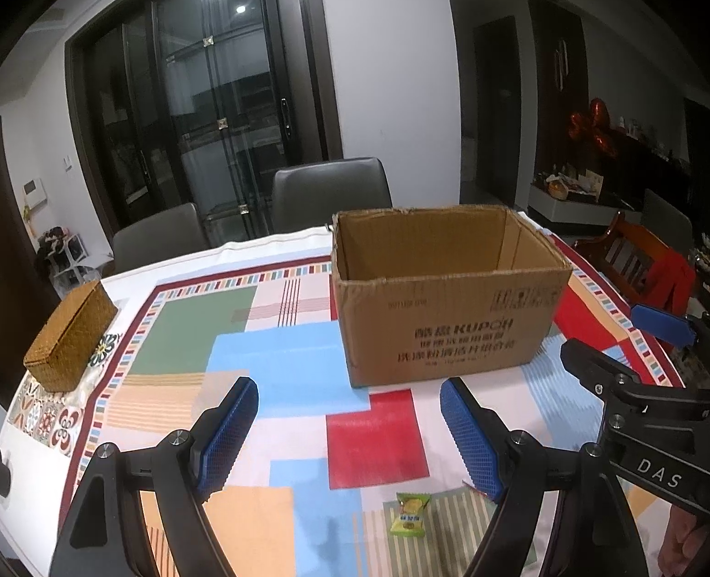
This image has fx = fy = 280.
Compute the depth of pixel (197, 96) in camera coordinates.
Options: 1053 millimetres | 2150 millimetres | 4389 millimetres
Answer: 1053 millimetres
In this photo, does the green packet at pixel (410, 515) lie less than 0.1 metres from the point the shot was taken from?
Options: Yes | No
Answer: No
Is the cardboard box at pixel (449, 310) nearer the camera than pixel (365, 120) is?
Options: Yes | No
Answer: Yes
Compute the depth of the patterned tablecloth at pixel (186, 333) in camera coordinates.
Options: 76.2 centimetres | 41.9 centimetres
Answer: 41.9 centimetres
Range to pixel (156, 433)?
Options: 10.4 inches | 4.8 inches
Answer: 10.4 inches
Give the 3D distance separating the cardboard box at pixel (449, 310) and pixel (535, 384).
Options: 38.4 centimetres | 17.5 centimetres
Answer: 17.5 centimetres
